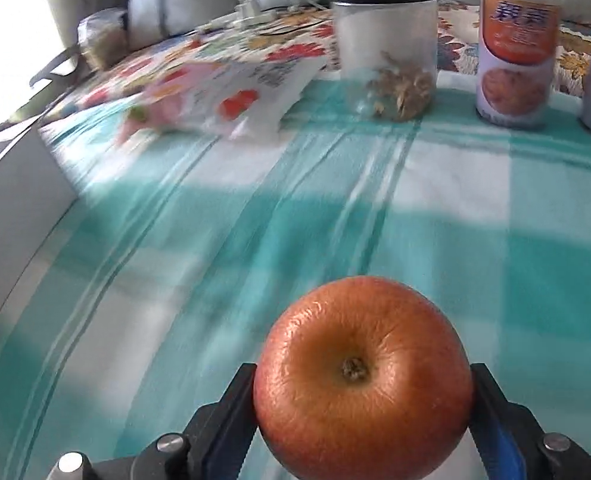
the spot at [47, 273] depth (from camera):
11in.
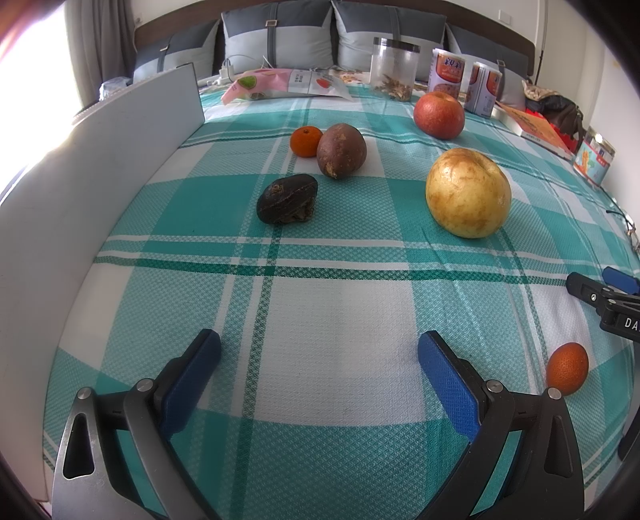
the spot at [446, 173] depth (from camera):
5in.
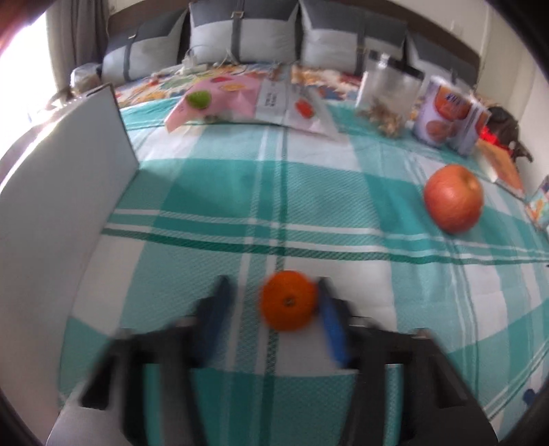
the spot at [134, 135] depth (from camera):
9in.
